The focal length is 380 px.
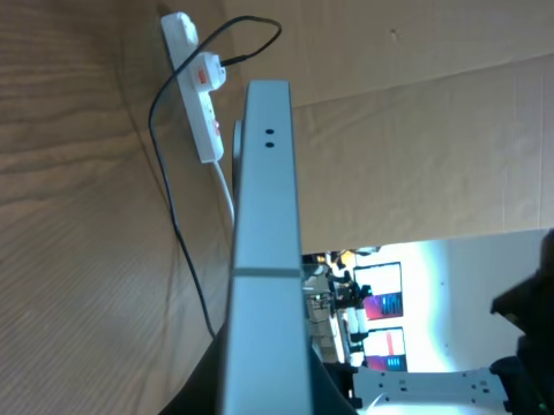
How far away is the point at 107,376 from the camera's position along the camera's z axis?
28.4 cm

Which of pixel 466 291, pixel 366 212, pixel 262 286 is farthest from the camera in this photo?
pixel 466 291

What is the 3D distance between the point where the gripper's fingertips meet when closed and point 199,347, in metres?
0.400

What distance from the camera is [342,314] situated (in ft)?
8.531

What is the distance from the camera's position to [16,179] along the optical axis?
0.744 ft

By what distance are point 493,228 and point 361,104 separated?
468mm

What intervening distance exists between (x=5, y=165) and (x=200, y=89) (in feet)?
1.083

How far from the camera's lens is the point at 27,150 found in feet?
0.783

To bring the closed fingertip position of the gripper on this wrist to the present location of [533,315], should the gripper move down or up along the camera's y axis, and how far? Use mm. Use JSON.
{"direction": "down", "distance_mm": 44}

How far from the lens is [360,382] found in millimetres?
494

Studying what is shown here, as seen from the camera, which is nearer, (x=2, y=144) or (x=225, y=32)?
(x=2, y=144)

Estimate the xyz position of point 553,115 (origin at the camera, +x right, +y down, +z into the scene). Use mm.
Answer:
(617, -205, 866)

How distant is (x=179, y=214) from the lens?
459 mm

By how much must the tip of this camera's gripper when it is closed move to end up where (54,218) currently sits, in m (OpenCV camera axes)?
(-0.150, -0.026, 0.159)

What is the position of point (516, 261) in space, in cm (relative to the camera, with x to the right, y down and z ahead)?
(222.3, 50.0, 358.8)

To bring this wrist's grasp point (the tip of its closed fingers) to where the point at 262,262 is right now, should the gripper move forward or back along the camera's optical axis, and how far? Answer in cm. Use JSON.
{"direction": "back", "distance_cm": 1.7}

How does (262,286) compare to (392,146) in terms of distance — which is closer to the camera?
(262,286)

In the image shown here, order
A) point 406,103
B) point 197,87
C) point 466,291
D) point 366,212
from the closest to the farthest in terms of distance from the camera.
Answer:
1. point 197,87
2. point 406,103
3. point 366,212
4. point 466,291

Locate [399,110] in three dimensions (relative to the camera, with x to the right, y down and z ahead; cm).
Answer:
(29.3, -23.4, 91.4)

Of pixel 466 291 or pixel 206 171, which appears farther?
pixel 466 291

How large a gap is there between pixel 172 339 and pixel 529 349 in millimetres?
320

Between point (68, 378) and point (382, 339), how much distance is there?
374.9cm

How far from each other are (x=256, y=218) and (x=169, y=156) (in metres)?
0.397

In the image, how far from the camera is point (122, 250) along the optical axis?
0.331 metres

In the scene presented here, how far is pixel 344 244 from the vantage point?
106.8cm

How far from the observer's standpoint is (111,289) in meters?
0.305

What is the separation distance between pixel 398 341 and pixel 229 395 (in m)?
3.974
